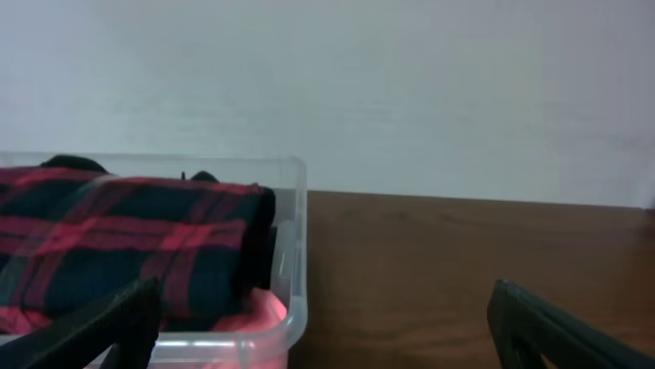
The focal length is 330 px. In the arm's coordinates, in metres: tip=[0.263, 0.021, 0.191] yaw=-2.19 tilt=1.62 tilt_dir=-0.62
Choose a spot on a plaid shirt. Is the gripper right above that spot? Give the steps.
Plaid shirt: at (122, 236)
Spot straight below the gripper: below the image
Error right in the image: about -0.125 m
Error up in the image: about 0.101 m
Image right, in the arm's axes = (cos(yaw), sin(yaw)) = (cos(-2.19), sin(-2.19)) = (-0.580, -0.814)
Image up, in the arm's axes = (-sin(yaw), cos(yaw)) = (0.814, -0.580)
Move = error right * image right + error up * image up = -0.125 * (-0.580, -0.814) + 0.101 * (0.814, -0.580) = (0.155, 0.043) m
New position = tip + move = (0.263, 0.021) + (0.155, 0.043) = (0.418, 0.064) m
Length of the move = sqrt(0.155^2 + 0.043^2) = 0.161 m
Lined up (within 0.02 m)? 0.161 >= 0.02, so no
